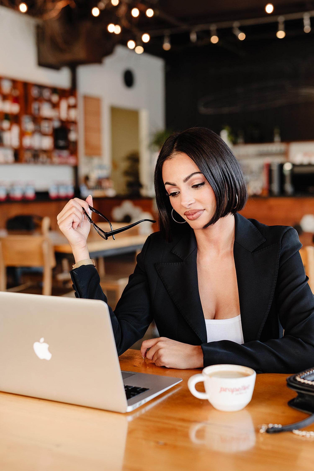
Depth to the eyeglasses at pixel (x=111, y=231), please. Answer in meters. 1.877 meters.
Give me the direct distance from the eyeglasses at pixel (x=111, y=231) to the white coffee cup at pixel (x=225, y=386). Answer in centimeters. 56.7 centimeters.
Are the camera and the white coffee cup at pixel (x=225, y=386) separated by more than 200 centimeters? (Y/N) N.
